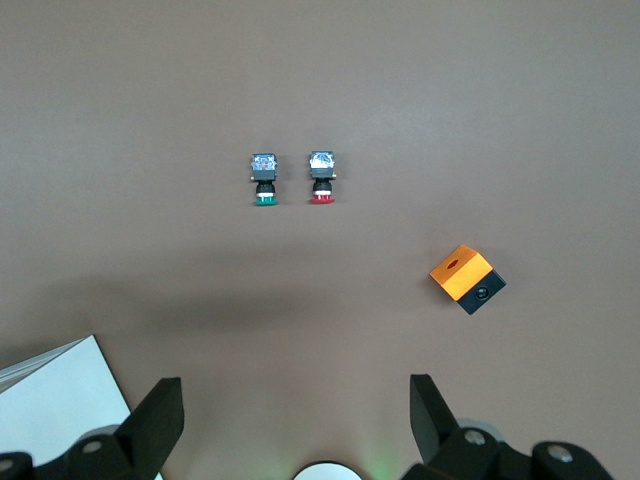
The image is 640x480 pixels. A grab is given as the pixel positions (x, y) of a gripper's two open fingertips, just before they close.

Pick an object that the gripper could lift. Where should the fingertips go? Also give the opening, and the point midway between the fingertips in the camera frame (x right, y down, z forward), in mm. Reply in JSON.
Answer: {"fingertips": [[305, 178], [341, 176]], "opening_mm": 57, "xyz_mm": [2, -101, 611]}

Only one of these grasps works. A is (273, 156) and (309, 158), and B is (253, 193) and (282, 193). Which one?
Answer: B

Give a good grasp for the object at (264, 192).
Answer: [[248, 179], [284, 179]]

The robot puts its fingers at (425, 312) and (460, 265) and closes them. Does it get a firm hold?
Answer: No

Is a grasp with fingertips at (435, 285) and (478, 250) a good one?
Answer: Yes

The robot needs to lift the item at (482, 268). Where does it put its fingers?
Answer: [[452, 305], [488, 258]]

